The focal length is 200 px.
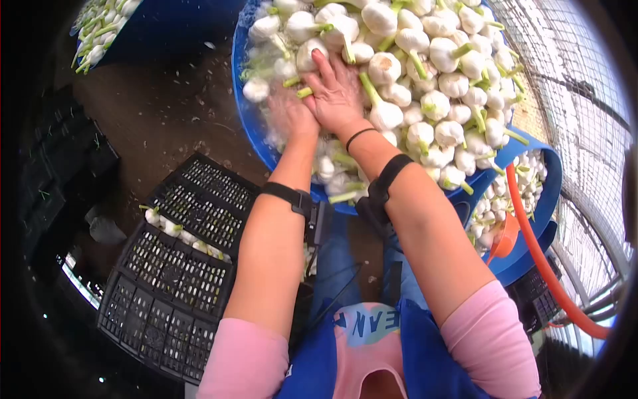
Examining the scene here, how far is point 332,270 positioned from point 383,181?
0.421m

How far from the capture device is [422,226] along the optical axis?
201mm

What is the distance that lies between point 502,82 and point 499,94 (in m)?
0.061

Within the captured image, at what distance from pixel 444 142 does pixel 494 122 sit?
12.3 centimetres

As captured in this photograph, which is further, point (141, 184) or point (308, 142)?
point (141, 184)

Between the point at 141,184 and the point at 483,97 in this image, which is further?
the point at 141,184

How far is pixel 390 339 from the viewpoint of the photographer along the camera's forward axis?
0.619 ft

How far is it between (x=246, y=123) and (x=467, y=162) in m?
0.449

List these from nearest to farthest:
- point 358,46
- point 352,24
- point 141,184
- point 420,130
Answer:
1. point 352,24
2. point 358,46
3. point 420,130
4. point 141,184

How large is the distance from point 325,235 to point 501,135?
0.375 m

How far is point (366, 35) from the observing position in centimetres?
24.8

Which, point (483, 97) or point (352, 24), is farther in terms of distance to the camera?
point (483, 97)

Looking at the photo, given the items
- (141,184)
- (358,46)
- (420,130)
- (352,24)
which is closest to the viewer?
(352,24)

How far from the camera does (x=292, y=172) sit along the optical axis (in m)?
0.287

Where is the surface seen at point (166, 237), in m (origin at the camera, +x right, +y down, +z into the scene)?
(-0.584, 0.141, 0.552)

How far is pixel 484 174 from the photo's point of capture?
38.8 cm

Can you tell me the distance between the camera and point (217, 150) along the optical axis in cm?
92.3

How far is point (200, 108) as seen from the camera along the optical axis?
2.519 ft

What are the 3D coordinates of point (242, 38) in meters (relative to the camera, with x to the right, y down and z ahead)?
(-0.143, -0.266, 0.239)

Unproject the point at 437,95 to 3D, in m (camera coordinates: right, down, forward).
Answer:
(0.187, -0.175, 0.278)

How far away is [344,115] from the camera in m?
0.317

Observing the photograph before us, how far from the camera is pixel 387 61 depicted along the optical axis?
0.240 metres

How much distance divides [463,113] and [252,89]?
0.378 meters
